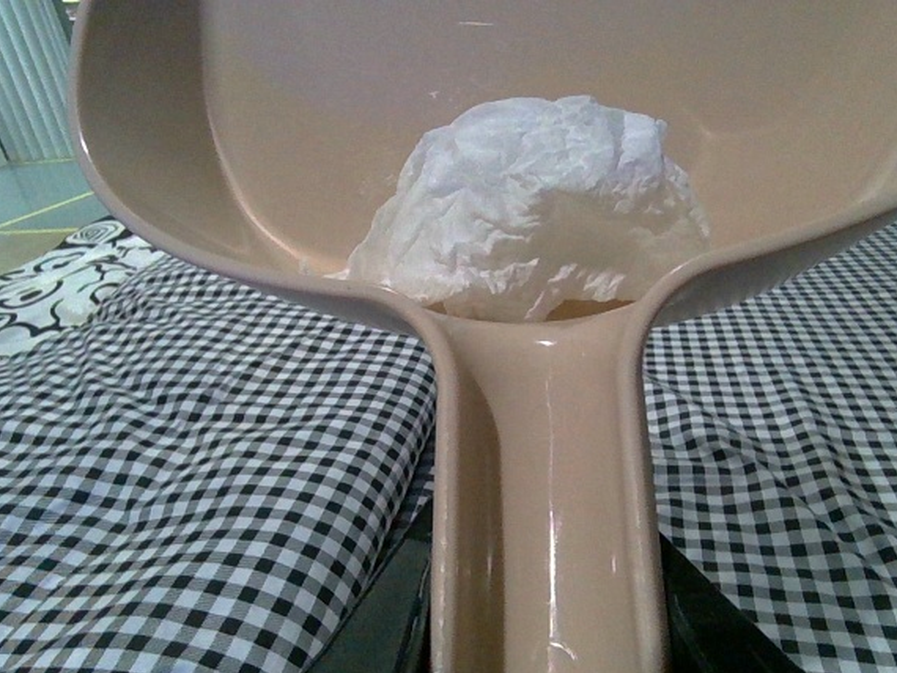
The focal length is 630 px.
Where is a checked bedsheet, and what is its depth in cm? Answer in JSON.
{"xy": [158, 521], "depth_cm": 44.1}
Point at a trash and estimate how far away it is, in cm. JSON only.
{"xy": [529, 197], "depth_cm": 11.4}
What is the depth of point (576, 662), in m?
0.08
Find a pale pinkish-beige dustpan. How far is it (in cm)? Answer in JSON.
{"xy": [284, 126], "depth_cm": 19.2}
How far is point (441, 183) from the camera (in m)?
0.13
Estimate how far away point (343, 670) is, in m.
0.07
